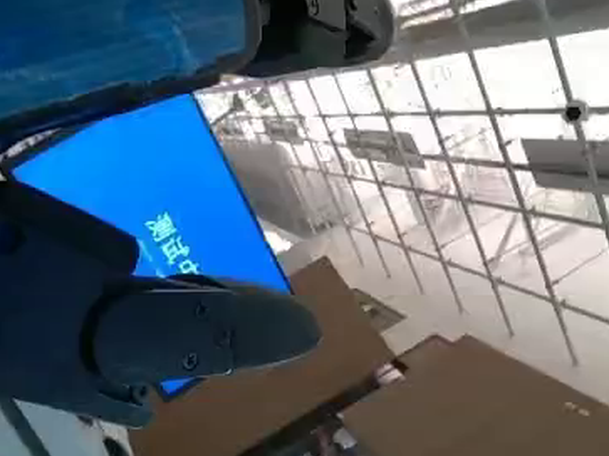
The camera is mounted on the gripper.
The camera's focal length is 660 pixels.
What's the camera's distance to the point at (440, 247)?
514.7 cm.

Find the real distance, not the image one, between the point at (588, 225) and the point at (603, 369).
Just about 82.5 cm.

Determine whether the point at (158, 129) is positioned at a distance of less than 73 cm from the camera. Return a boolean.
False

